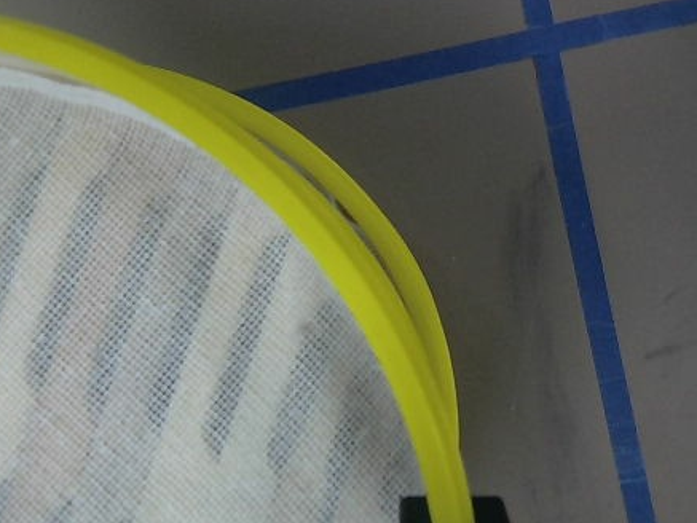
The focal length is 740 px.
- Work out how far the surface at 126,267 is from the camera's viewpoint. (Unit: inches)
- 6.8 in
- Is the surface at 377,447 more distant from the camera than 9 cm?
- Yes
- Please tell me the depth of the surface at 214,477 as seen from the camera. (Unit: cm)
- 17.4 cm
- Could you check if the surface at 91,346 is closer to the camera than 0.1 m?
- No
